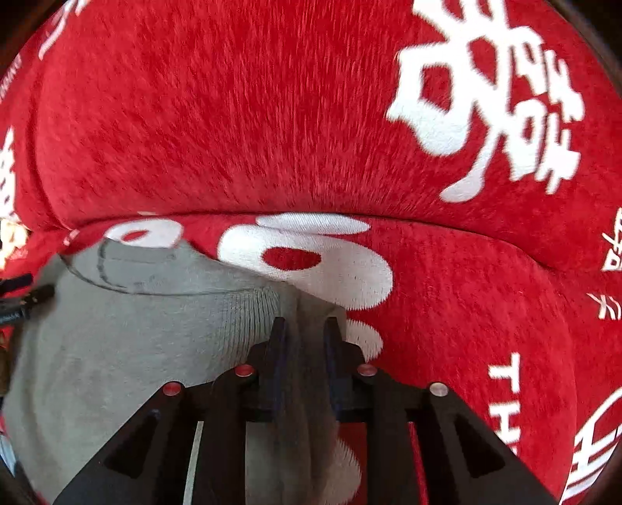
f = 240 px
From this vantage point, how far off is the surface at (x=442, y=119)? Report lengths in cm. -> 10 cm
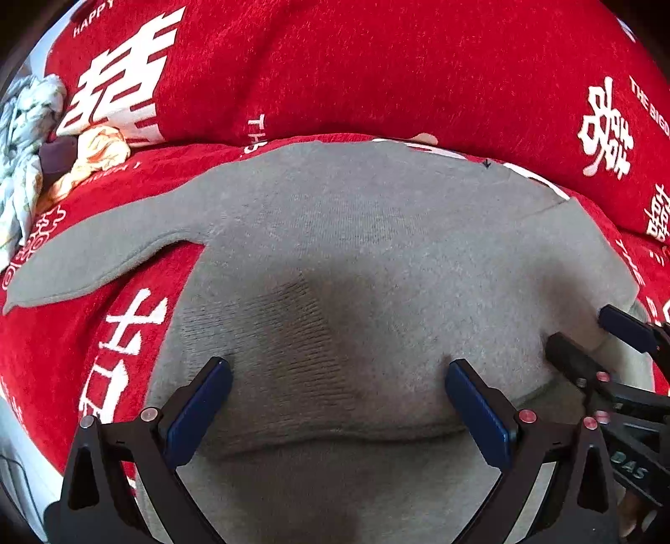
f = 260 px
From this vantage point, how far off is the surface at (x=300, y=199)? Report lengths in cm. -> 20 cm
